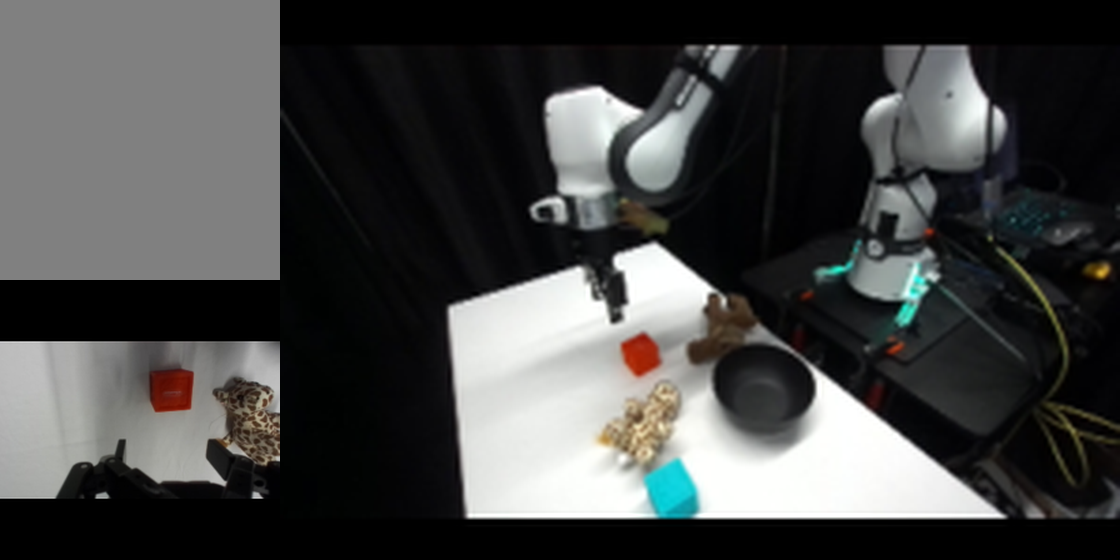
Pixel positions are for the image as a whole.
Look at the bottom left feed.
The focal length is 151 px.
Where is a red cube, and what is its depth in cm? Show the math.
Location: (172, 390)
Opposite edges: (150, 390), (191, 390)
Size in the image = 191 - 150 = 41 px
True size ≈ 5.9 cm
Depth = focal length × true size / size in the image = 151 × 5.9 / 41 = 21.7 cm
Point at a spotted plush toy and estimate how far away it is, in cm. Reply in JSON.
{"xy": [250, 418], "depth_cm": 24.2}
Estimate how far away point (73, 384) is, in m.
0.257
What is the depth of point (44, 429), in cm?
28.6
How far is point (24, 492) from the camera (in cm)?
34.0
